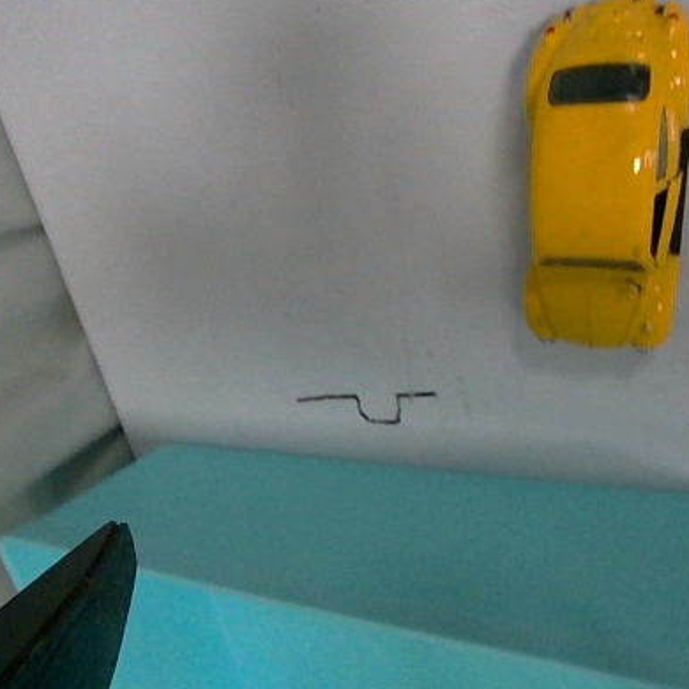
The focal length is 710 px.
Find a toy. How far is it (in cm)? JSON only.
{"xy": [612, 76], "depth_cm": 18.5}
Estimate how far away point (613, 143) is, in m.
0.19
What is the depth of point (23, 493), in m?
0.35
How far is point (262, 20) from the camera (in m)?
0.26
